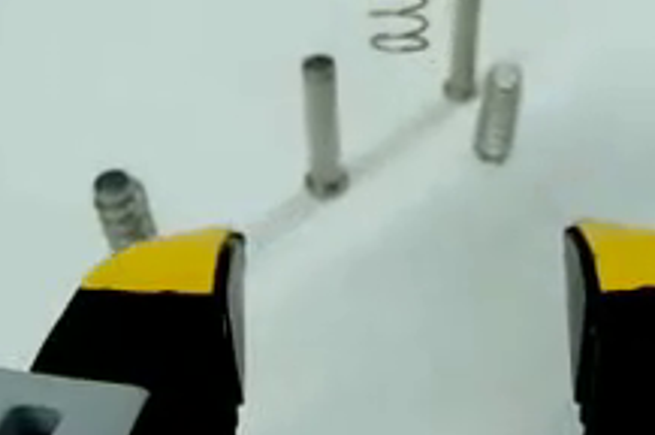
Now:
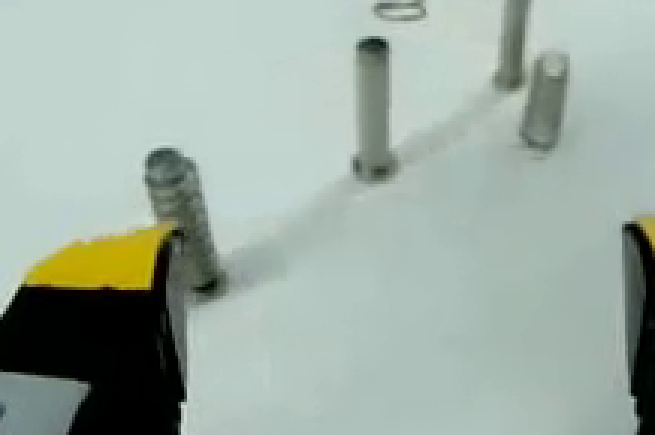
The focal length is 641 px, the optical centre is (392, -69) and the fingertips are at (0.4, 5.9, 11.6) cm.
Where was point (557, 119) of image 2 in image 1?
[509, 131]
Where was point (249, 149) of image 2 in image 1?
[203, 167]
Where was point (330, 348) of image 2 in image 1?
[286, 365]
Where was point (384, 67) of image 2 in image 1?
[331, 84]
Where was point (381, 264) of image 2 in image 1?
[338, 280]
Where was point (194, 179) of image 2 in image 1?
[143, 200]
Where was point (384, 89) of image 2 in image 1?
[332, 105]
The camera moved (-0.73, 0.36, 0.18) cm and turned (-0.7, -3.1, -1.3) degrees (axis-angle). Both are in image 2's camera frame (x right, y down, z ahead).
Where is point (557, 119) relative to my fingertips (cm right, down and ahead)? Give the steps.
Match in image 1: (509, 131)
Lens distortion: too large to triangulate
Estimated depth ≈ 25.0 cm
Right of the camera ≈ 6.8 cm
Down from the camera ≈ 7.7 cm
Offset = (right, down, depth) - fingertips = (6.8, 7.7, 25.0) - (0.4, 5.9, 11.6) = (6.4, 1.8, 13.4) cm
If I closed now, would that point be between the fingertips? no
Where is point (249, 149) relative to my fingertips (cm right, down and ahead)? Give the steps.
Match in image 1: (203, 167)
Lens distortion: too large to triangulate
Estimated depth ≈ 24.0 cm
Right of the camera ≈ -5.7 cm
Down from the camera ≈ 8.7 cm
Offset = (right, down, depth) - fingertips = (-5.7, 8.7, 24.0) - (0.4, 5.9, 11.6) = (-6.1, 2.8, 12.4) cm
If I closed now, would that point be between the fingertips? no
